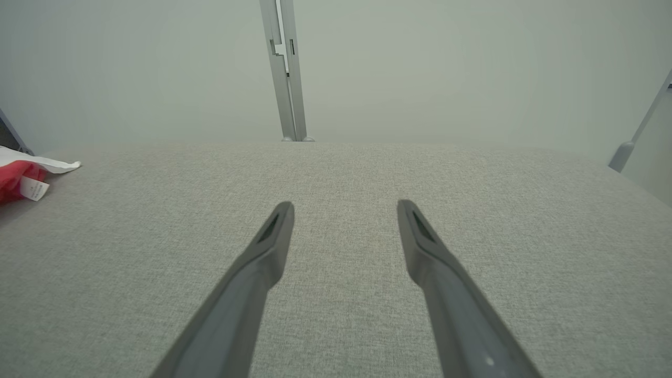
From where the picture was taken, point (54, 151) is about 484 millimetres away.
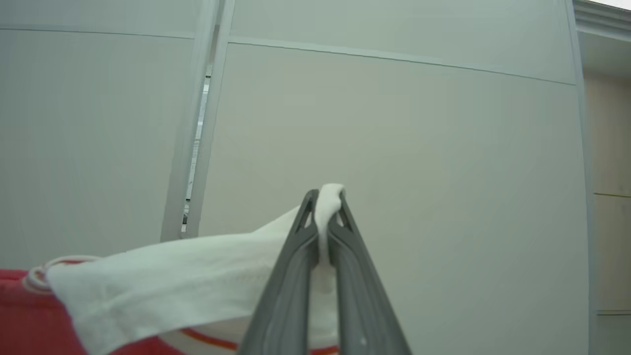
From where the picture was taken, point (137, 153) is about 574 millimetres away.
